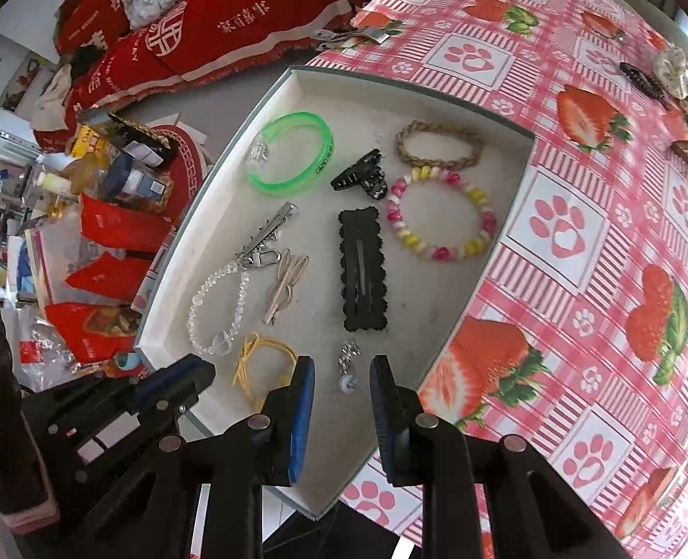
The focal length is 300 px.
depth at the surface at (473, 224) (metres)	0.18
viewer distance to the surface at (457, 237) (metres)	0.18
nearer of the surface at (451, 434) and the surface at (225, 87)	surface at (451, 434)
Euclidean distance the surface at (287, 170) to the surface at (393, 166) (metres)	0.09
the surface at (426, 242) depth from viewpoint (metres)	0.18
